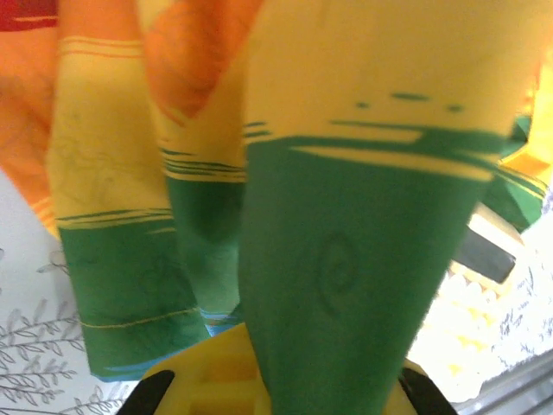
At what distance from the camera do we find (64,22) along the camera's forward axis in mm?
102

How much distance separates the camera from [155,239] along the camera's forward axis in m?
0.122

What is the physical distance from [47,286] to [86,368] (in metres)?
0.038

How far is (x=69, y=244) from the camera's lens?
115 millimetres

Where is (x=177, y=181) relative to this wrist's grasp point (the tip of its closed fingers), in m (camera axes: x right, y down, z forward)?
(-0.036, -0.043, 0.020)

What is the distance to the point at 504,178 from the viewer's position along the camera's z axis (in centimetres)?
22.6

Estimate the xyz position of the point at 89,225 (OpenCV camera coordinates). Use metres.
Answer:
(-0.065, 0.006, 0.114)

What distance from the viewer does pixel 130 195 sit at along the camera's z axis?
11.7 cm

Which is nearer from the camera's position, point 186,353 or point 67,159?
point 186,353

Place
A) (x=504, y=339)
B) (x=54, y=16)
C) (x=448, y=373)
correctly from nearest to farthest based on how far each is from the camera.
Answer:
(x=54, y=16)
(x=448, y=373)
(x=504, y=339)

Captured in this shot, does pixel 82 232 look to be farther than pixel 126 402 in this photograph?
Yes

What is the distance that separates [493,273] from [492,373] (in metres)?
0.116

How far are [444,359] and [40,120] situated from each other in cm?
23.8

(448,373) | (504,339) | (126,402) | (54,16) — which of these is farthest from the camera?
(504,339)

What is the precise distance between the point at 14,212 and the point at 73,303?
0.040 m

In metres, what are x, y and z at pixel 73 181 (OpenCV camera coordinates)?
(-0.068, -0.009, 0.110)

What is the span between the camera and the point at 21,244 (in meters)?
0.119

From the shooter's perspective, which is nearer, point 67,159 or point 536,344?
point 67,159

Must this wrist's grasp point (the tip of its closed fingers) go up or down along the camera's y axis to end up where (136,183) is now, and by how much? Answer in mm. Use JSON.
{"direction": "up", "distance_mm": 43}

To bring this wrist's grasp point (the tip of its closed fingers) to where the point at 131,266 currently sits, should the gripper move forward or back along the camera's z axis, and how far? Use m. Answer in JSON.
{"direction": "forward", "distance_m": 0.026}

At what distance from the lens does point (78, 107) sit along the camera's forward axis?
107 mm

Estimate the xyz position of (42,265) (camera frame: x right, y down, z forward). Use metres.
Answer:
(-0.087, 0.021, 0.123)

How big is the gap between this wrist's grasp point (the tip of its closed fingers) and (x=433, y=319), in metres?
0.137

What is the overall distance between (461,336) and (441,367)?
0.076 ft

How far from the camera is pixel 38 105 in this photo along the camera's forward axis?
10.8 centimetres

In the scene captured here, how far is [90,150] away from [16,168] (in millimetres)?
26

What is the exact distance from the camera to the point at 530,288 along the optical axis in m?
0.292
